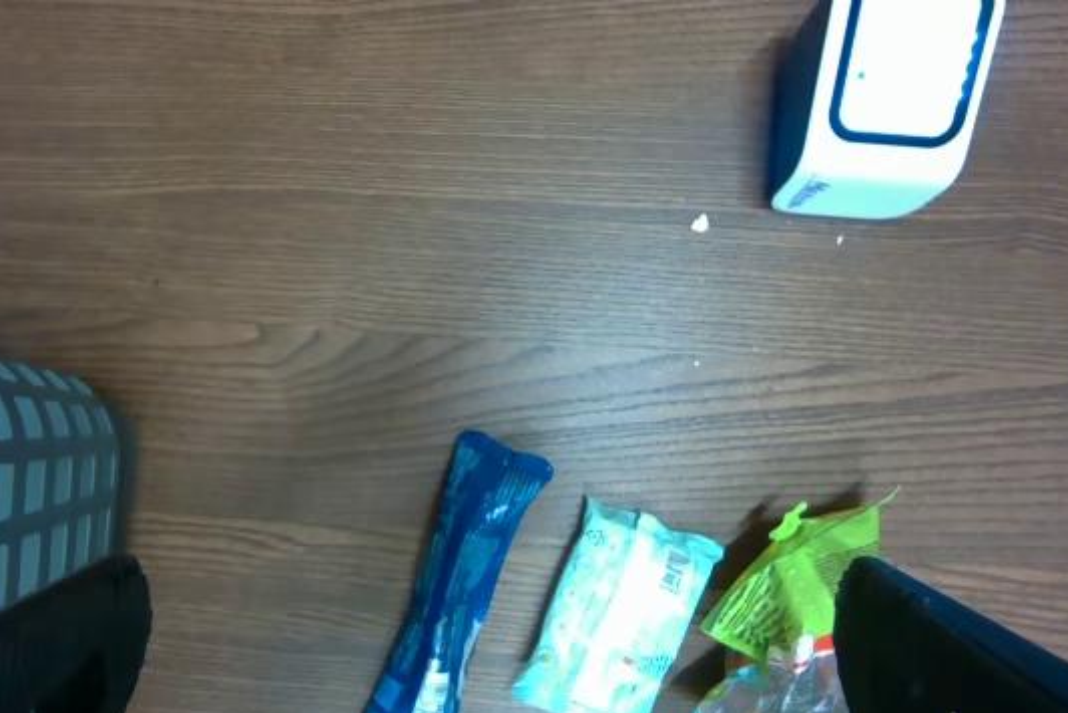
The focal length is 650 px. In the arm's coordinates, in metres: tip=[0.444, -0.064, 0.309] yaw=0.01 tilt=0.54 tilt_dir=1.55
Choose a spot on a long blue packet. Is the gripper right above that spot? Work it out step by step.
Long blue packet: pixel (500, 479)
Going straight down, the gripper lands at: (474, 462)
Offset right in the image: about 0.016 m
Offset up in the image: about -0.008 m
Image right, in the arm's axes = (cos(yaw), sin(yaw)) = (cos(0.01), sin(0.01)) = (1.000, 0.010)
Image up, in the arm's axes = (-sin(yaw), cos(yaw)) = (-0.010, 1.000)
Move = offset right * image right + offset up * image up = 0.016 * (1.000, 0.010) + (-0.008) * (-0.010, 1.000) = (0.016, -0.008) m
Goal = tip + move = (0.444, -0.064) + (0.016, -0.008) = (0.460, -0.072) m
Distance to move = sqrt(0.016^2 + (-0.008)^2) = 0.018 m
Lined up (within 0.02 m)? 0.018 < 0.02, so yes
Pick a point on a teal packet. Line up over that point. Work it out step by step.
Teal packet: pixel (637, 571)
Going straight down, the gripper lands at: (474, 462)
Offset right in the image: about 0.094 m
Offset up in the image: about -0.060 m
Image right, in the arm's axes = (cos(yaw), sin(yaw)) = (cos(0.01), sin(0.01)) = (1.000, 0.010)
Image up, in the arm's axes = (-sin(yaw), cos(yaw)) = (-0.010, 1.000)
Move = offset right * image right + offset up * image up = 0.094 * (1.000, 0.010) + (-0.060) * (-0.010, 1.000) = (0.095, -0.059) m
Goal = tip + move = (0.444, -0.064) + (0.095, -0.059) = (0.539, -0.123) m
Distance to move = sqrt(0.095^2 + (-0.059)^2) = 0.112 m
Lined up to begin with (within 0.02 m)? 0.112 >= 0.02, so no
